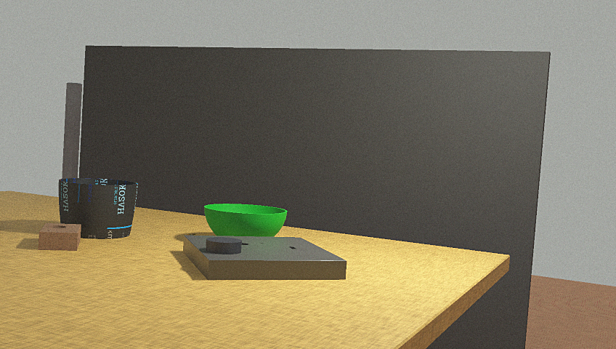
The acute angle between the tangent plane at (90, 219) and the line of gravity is 7°.
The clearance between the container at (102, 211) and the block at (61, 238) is 0.021 meters.
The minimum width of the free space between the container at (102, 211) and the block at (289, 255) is 0.143 meters.
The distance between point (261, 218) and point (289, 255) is 0.189 meters.
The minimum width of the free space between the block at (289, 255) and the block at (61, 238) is 0.151 meters.
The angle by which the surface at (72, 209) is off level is 84°.
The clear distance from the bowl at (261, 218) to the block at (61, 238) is 0.195 meters.
